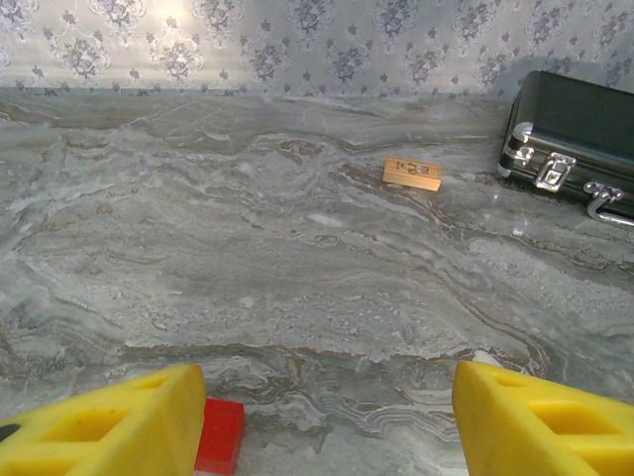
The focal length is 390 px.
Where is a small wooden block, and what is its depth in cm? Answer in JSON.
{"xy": [412, 174], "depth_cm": 40.8}
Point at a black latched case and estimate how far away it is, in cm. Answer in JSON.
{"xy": [580, 134], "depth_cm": 39.0}
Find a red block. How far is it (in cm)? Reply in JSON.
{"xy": [220, 433], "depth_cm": 20.0}
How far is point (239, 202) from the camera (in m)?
0.37
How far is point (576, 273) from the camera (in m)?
0.35
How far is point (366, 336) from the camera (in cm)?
28.2
